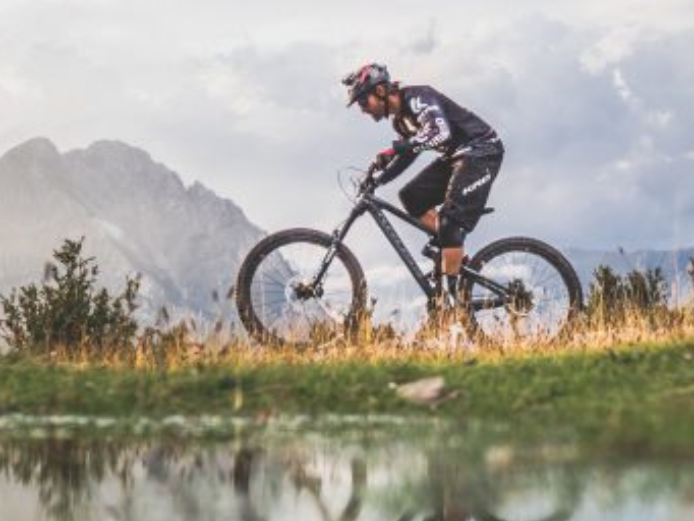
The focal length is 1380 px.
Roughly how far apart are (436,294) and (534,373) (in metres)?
3.63

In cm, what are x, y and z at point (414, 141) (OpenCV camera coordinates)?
(69, -122, 1418)

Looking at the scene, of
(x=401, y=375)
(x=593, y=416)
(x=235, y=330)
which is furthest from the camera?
(x=235, y=330)

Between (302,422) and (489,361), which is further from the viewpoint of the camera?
(489,361)

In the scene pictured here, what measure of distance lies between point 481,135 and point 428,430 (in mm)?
6480

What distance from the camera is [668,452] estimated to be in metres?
6.49

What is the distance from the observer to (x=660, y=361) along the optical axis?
36.8ft

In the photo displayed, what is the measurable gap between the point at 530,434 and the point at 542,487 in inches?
73.1

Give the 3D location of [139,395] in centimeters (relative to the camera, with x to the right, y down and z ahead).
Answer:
(-153, 100, 1027)

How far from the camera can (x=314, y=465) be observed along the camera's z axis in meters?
7.33

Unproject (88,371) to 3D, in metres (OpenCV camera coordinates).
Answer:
(-2.28, 0.98, 12.32)

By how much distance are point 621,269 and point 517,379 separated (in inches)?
351

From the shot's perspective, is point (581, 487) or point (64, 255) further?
point (64, 255)

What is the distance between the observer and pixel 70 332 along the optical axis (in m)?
17.8

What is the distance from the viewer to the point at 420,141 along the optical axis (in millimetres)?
14163

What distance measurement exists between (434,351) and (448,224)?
157 centimetres

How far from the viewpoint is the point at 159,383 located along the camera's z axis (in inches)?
426

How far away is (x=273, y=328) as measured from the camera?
14366mm

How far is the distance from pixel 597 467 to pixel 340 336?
295 inches

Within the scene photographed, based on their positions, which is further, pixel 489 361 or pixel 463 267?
pixel 463 267

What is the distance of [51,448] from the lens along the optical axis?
803 cm

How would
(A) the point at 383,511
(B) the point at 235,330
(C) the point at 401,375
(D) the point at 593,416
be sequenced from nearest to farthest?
(A) the point at 383,511, (D) the point at 593,416, (C) the point at 401,375, (B) the point at 235,330

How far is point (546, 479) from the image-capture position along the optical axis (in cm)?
627
